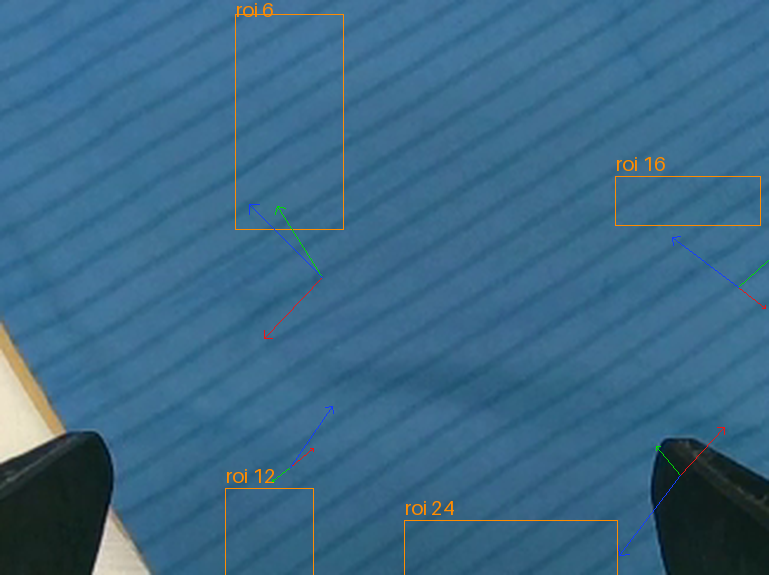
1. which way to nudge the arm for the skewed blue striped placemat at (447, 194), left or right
right
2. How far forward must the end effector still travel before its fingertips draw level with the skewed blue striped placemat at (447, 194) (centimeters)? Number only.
16
